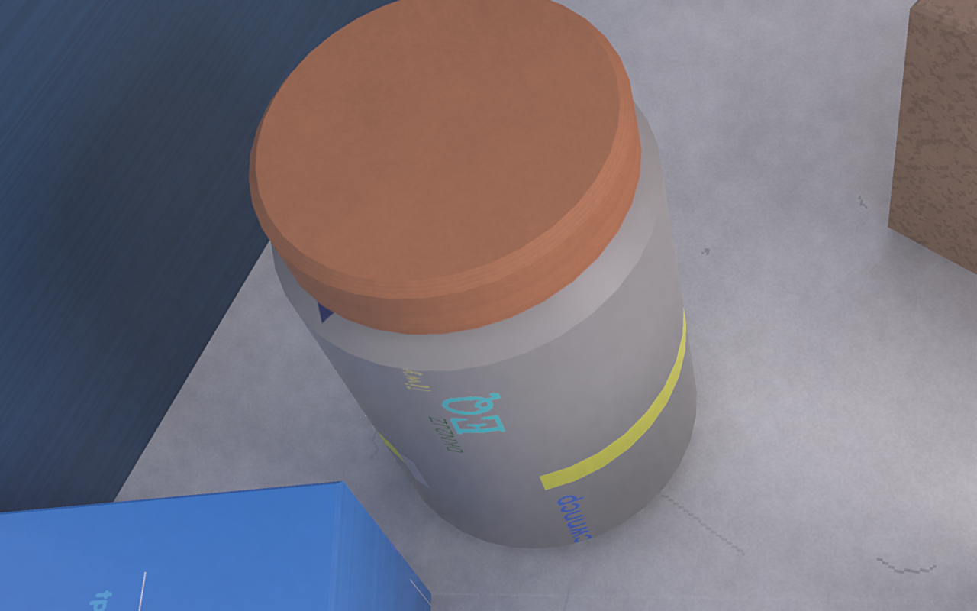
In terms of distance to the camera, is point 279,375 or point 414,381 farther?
point 279,375

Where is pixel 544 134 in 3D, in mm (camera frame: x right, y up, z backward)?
(9, 28, -195)

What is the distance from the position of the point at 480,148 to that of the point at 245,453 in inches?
5.44

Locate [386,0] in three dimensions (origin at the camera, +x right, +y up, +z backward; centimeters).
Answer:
(-3.1, 9.2, -36.3)

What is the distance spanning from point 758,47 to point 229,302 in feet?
0.534

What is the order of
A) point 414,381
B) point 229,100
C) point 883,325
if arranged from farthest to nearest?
1. point 229,100
2. point 883,325
3. point 414,381

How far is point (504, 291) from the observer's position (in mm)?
187

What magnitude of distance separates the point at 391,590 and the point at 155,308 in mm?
103

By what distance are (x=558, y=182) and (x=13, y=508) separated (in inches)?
6.26

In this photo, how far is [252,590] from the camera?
21.1 cm

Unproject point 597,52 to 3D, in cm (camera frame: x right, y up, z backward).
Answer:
(1.8, 4.2, -20.1)

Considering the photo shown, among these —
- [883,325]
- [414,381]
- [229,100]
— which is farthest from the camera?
[229,100]

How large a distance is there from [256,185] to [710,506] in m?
0.129

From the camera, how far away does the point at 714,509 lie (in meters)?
0.269

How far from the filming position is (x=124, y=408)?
29.9cm

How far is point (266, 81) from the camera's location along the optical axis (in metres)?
0.319

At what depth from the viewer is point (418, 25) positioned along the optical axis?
214 millimetres

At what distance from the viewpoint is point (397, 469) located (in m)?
0.292

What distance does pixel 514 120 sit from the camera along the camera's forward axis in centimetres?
19.8

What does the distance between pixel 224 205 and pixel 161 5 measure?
5.8cm

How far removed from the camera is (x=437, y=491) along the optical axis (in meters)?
0.253

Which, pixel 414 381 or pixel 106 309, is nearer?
pixel 414 381
